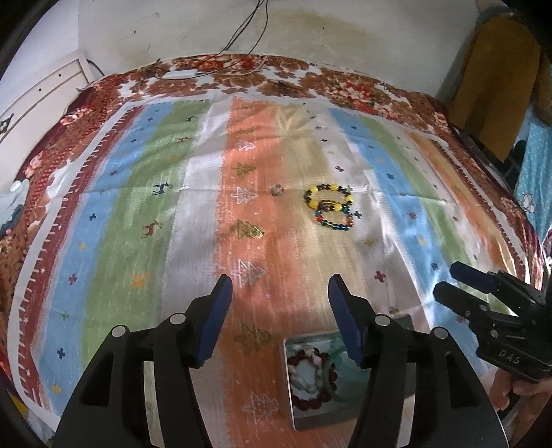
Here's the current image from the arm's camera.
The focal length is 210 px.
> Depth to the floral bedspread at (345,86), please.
745 millimeters
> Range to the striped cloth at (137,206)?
286 millimeters
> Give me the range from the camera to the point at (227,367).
184 millimeters
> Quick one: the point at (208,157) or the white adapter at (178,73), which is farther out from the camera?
the white adapter at (178,73)
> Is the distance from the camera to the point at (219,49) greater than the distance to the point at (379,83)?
no
